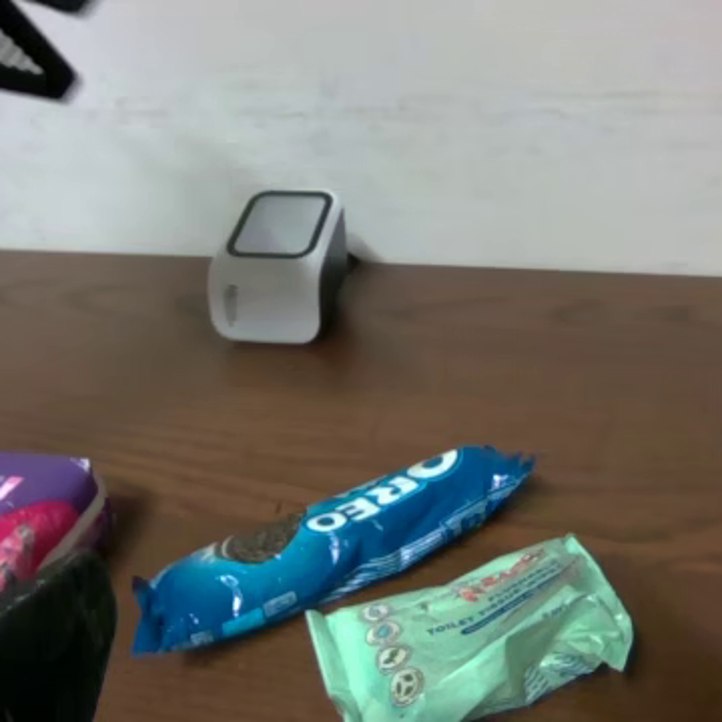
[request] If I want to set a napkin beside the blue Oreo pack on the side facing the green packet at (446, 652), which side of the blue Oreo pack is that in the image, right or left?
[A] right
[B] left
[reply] A
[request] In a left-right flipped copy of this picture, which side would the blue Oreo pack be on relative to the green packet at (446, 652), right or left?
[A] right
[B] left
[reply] A
